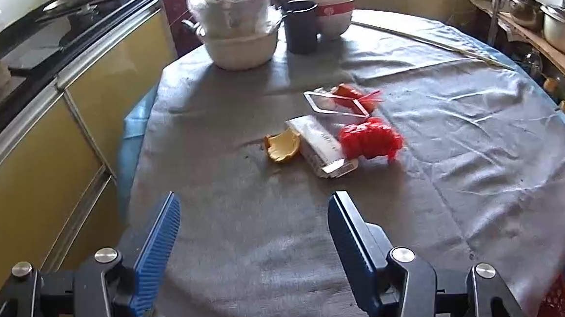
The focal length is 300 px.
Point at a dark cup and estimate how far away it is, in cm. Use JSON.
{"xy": [299, 11], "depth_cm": 59.0}
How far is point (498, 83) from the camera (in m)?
0.455
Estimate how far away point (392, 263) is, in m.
0.071
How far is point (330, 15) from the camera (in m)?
0.616
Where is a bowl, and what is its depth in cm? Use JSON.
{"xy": [240, 53], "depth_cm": 57.8}
